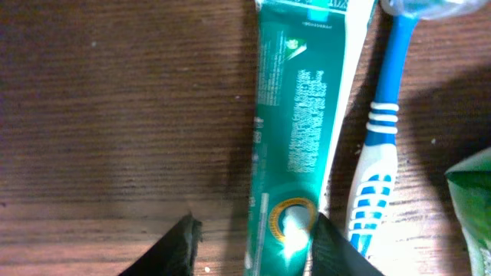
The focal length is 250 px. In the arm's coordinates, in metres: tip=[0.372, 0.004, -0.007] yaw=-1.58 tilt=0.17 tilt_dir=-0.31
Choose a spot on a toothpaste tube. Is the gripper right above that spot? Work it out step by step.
Toothpaste tube: at (312, 30)
Spot straight below the gripper: (242, 223)
Offset right in the image ≈ 0.018 m
Offset up in the image ≈ 0.069 m
Image right, in the arm's axes = (cos(yaw), sin(yaw)) = (cos(-1.58), sin(-1.58)) = (-0.009, -1.000)
Image up, in the arm's axes = (-sin(yaw), cos(yaw)) = (1.000, -0.009)
Move = offset right × image right + offset up × image up = 0.018 × (-0.009, -1.000) + 0.069 × (1.000, -0.009) = (0.069, -0.019) m
Target = tip + move = (0.372, 0.004) + (0.069, -0.019) = (0.441, -0.015) m
Distance to move = √(0.069² + (-0.019)²) = 0.072 m
Lined up (within 0.02 m)? 0.072 ≥ 0.02, so no
